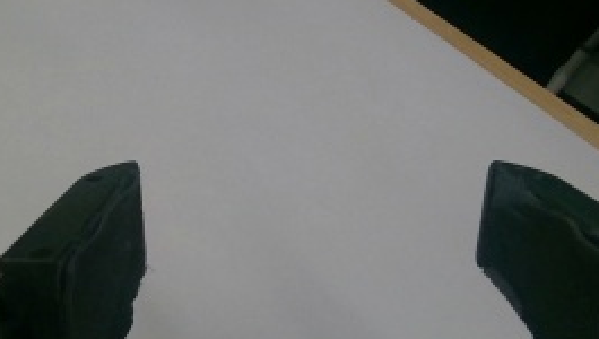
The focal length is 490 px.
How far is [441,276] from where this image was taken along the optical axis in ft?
0.76

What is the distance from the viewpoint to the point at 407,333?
20.4 cm

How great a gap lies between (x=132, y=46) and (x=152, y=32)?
0.070 ft

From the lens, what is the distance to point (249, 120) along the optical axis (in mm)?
264

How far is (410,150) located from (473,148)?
0.05 m

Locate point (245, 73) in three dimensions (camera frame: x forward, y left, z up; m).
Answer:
(0.294, 0.033, 0.058)

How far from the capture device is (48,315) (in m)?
0.06

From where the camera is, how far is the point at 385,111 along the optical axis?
1.046 feet

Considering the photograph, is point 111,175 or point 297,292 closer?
point 111,175

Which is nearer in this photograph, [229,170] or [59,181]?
[59,181]

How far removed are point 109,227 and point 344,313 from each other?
14.0 cm

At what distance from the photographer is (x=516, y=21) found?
170.8cm

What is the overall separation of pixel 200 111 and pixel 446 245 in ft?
0.47

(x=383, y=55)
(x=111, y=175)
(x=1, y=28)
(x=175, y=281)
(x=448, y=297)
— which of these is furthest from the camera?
(x=383, y=55)

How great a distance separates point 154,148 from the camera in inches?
8.92

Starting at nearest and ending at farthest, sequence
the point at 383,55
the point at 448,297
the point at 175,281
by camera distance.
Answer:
the point at 175,281 → the point at 448,297 → the point at 383,55

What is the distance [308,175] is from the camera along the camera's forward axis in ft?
0.82

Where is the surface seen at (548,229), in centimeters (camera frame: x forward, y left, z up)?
(8.1, -3.9, -1.0)

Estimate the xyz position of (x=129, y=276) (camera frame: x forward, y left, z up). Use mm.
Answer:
(88, 31, -19)

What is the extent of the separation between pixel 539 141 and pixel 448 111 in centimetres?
7.2

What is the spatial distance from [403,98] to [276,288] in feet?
0.61

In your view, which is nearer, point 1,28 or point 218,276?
point 218,276

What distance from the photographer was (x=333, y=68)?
0.33 m
